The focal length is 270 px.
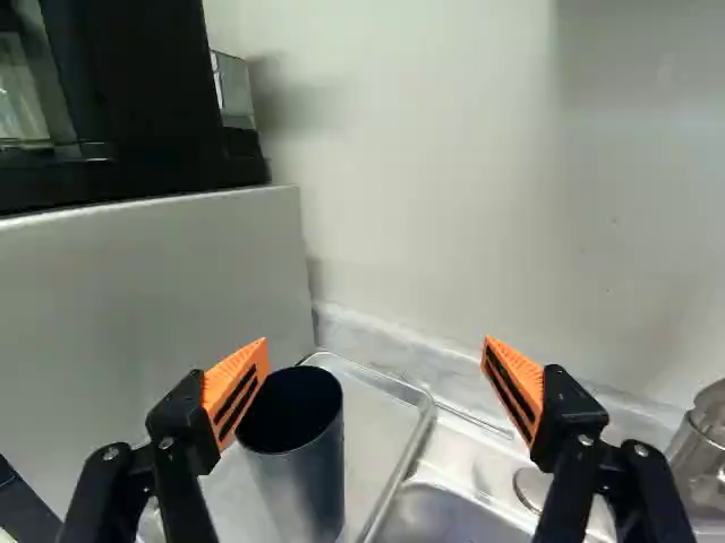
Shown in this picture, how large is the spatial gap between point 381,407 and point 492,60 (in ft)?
1.543

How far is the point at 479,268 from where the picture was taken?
369mm

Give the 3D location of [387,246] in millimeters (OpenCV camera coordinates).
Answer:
(24, -57, 428)

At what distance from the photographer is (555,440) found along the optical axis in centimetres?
10.7

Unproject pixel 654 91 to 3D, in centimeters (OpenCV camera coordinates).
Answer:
(25.5, -17.3, 23.3)

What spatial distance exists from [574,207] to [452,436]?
13.07 inches

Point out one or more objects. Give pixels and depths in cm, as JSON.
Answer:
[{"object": "cup", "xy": [308, 481], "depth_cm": 21.2}, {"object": "tray", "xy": [376, 413], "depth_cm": 41.5}]

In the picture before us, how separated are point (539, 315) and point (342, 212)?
326mm

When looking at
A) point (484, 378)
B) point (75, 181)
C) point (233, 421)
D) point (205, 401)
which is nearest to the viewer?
point (205, 401)

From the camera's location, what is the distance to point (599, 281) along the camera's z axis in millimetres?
305

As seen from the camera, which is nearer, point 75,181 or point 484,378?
point 75,181

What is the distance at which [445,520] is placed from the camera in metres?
0.299

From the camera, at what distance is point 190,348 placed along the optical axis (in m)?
0.304

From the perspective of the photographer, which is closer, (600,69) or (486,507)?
(600,69)

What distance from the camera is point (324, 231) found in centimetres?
48.3

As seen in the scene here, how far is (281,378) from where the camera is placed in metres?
0.258

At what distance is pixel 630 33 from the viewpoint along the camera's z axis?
22.6 cm

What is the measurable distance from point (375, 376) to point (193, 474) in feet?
1.267
